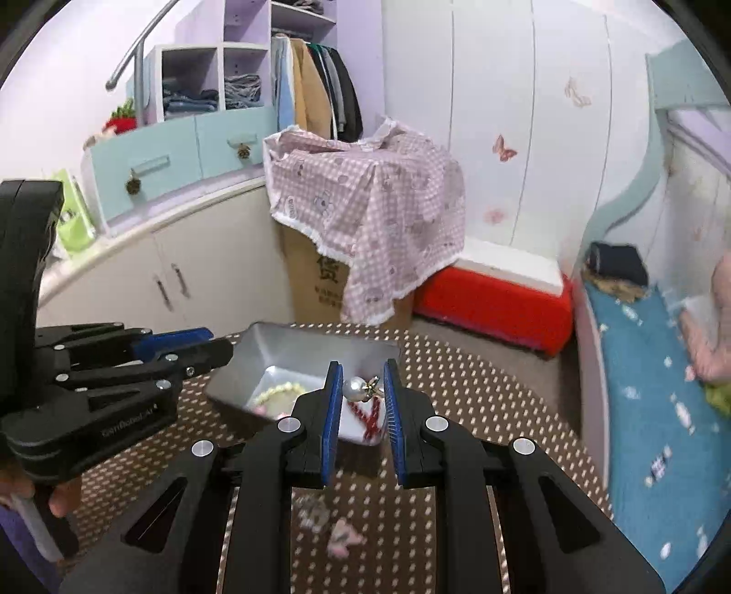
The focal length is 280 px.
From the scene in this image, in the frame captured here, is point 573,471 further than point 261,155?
No

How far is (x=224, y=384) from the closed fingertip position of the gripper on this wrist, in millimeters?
151

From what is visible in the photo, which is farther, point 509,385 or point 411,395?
point 509,385

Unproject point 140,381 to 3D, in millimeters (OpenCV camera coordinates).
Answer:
(-93, 33, 91)

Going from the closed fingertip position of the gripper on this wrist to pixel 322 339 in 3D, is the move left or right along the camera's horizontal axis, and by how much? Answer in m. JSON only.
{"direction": "left", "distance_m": 0.035}

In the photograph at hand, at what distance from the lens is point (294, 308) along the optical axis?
1.306 metres

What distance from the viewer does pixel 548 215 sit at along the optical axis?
1.143 metres

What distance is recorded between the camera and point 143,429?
76 millimetres

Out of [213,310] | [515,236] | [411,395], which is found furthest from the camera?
[515,236]

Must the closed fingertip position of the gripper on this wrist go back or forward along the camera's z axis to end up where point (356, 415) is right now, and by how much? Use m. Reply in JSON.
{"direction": "forward", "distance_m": 0.122}

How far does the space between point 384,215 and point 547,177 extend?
0.938 meters

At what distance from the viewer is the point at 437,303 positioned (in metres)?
1.327

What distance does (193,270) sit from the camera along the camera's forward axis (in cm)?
78.6

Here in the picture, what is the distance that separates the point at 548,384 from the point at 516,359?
0.211 meters

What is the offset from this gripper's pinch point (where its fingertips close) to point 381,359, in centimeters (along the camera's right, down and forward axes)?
(1.8, 1.2, 11.9)

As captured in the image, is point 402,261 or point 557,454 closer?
point 557,454

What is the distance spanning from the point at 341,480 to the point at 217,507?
0.584 feet

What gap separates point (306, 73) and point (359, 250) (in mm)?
869

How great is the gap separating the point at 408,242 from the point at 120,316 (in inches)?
37.68

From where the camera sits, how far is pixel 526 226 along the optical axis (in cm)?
124.1

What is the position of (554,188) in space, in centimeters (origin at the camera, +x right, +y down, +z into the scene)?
(95.2, -56.7, 105.5)

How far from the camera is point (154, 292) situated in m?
0.676

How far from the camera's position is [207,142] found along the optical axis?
75.2cm

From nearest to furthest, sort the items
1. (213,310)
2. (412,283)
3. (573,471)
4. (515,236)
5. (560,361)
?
(573,471)
(213,310)
(412,283)
(560,361)
(515,236)

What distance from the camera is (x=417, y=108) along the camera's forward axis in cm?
117.6

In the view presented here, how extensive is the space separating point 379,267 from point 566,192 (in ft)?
3.495

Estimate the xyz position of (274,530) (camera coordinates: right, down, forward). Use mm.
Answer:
(-17, 44, 40)
